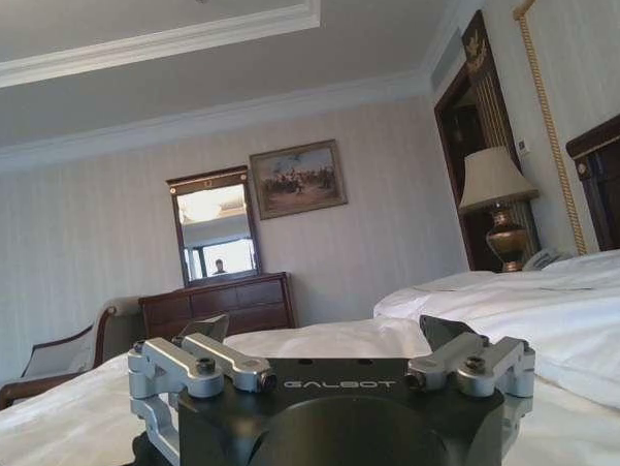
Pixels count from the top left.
please estimate depth for the duvet at (x=558, y=310)
0.50 meters.
Which is nearest the camera out of the surface at (x=88, y=48) and the surface at (x=591, y=416)?
The surface at (x=591, y=416).
Would you say the surface at (x=515, y=114) or the surface at (x=177, y=292) is farther from the camera?
The surface at (x=177, y=292).
How far into the scene is the surface at (x=497, y=39), counting from the camera?
2.38 meters.
